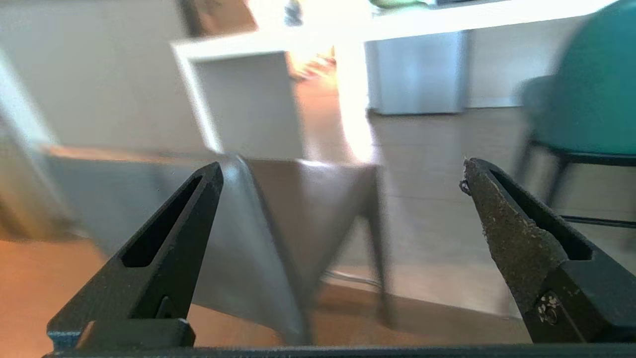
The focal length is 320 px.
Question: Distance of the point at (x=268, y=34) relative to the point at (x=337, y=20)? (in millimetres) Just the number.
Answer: 170

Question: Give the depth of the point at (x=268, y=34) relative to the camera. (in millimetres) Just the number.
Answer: 778

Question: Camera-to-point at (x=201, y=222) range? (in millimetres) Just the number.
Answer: 97

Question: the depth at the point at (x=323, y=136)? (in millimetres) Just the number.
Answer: 2374

